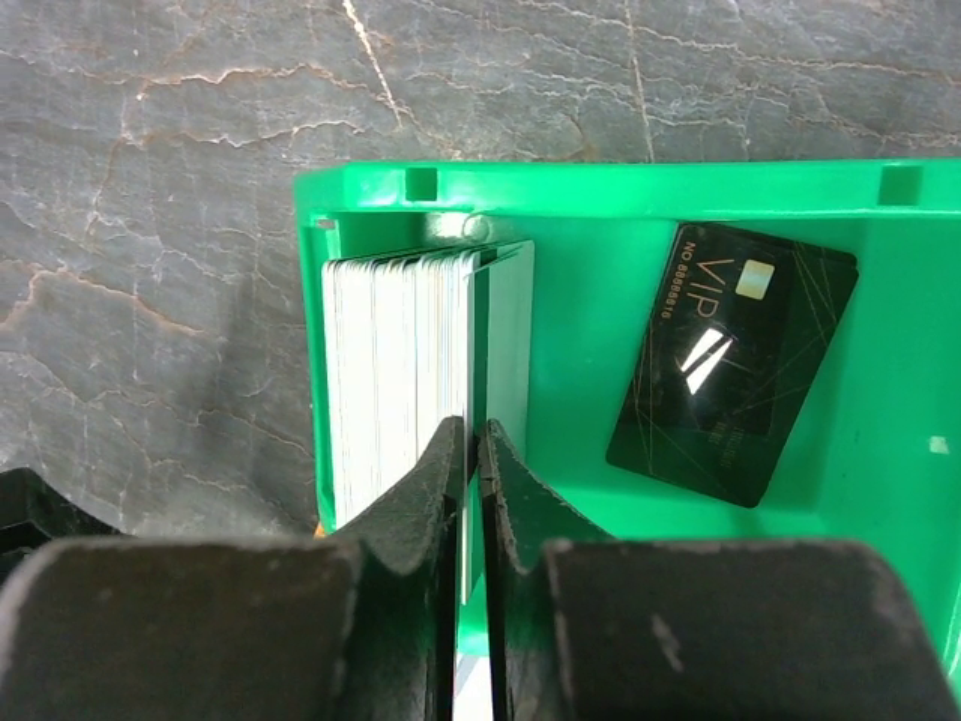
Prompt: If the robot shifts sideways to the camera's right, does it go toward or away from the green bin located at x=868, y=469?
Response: toward

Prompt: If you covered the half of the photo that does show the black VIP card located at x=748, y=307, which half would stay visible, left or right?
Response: left

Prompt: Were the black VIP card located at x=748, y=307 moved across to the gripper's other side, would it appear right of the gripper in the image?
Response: no

